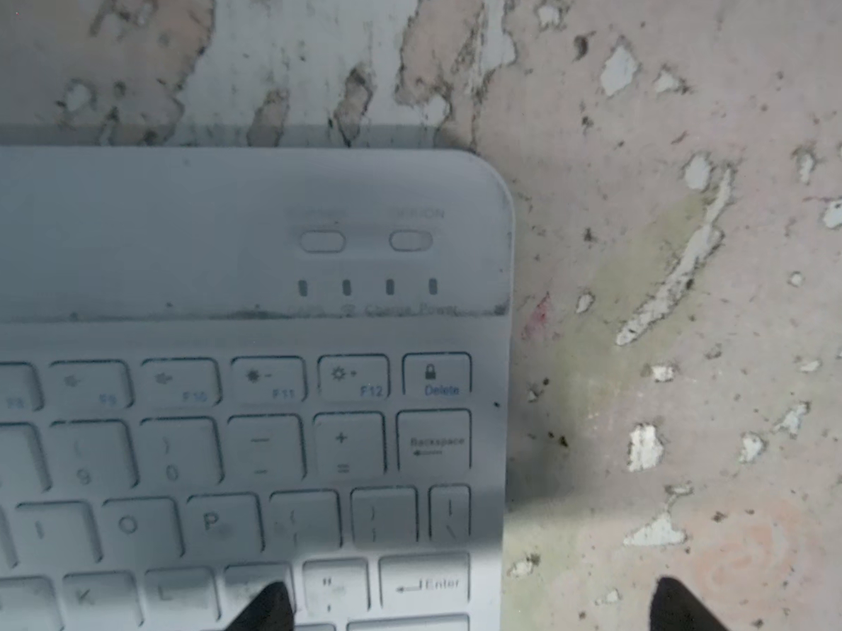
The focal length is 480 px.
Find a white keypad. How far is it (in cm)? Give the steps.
Pixel: (177, 382)
Edges: (139, 384), (218, 384)
Apparent size = 218 - 139 = 79 px
True size ≈ 1.5 cm
Depth = focal length * true size / apparent size = 480 * 1.5 / 79 = 9.1 cm
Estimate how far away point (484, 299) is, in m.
0.100
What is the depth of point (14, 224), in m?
0.087
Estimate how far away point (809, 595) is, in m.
0.133
